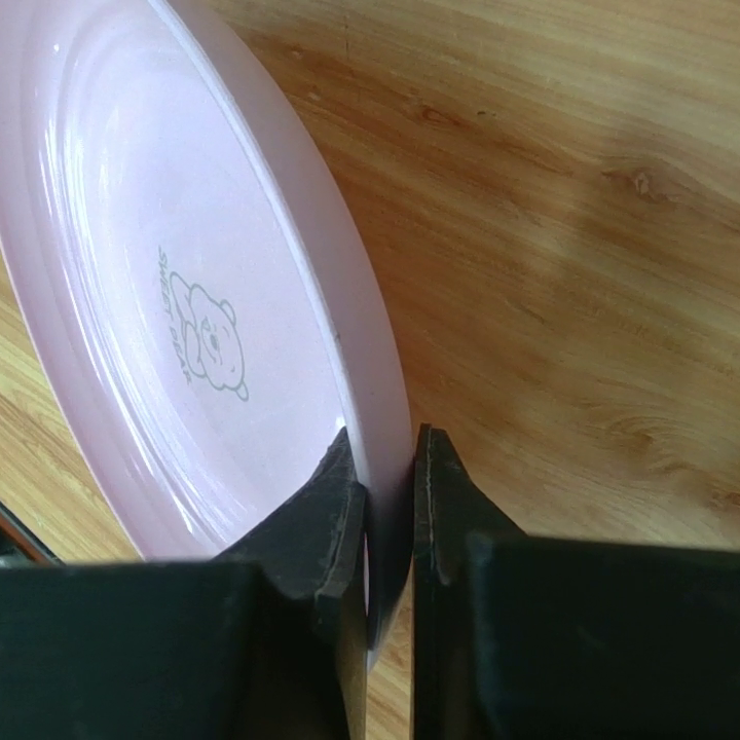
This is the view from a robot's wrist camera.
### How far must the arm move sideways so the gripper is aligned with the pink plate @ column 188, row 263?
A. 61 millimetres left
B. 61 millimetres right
A

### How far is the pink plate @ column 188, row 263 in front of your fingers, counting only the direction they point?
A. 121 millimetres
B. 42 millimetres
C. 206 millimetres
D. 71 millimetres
D

